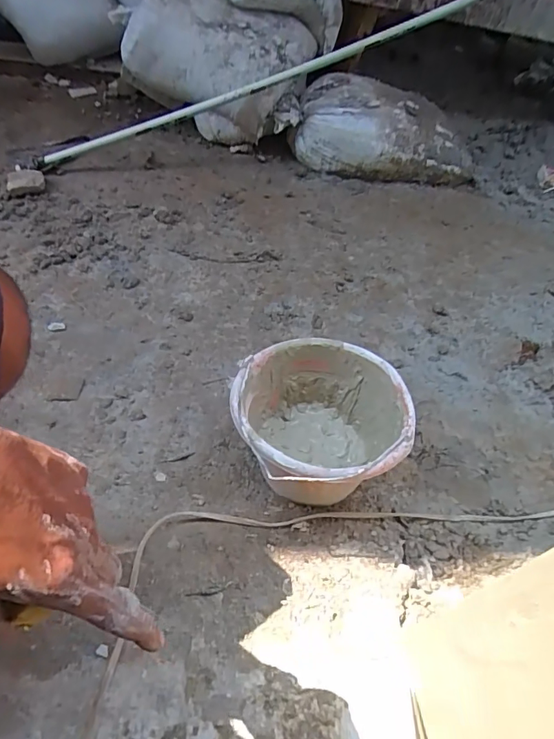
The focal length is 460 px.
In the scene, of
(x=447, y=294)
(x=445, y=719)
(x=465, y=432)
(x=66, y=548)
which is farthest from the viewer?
(x=447, y=294)

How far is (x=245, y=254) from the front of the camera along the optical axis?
104.2 centimetres

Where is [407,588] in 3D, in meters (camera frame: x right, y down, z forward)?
(0.167, 0.281, 0.590)

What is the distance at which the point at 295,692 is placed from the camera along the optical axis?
486mm

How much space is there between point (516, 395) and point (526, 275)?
364mm

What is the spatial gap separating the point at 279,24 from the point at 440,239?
65.6 cm

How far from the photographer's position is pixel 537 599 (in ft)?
0.98

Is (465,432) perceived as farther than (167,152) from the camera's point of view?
No

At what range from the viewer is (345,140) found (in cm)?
115.7

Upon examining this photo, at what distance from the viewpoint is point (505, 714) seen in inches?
12.98

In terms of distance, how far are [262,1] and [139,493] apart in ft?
3.87

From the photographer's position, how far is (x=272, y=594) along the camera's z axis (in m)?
0.56

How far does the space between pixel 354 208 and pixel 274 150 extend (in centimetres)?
31.0

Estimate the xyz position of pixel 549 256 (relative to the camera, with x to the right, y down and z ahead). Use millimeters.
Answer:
(664, -277, 1126)

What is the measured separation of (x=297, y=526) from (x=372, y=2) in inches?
48.09

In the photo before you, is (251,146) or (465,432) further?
(251,146)

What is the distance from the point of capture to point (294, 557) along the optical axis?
609mm

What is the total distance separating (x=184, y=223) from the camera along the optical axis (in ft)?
3.60

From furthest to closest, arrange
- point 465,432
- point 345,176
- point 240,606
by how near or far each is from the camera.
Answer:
point 345,176, point 465,432, point 240,606

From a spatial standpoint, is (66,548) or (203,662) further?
(203,662)

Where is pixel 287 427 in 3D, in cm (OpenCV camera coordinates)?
(1.6, 9.2, 73.6)

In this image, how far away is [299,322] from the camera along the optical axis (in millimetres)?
929

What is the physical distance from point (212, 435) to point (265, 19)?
41.91 inches
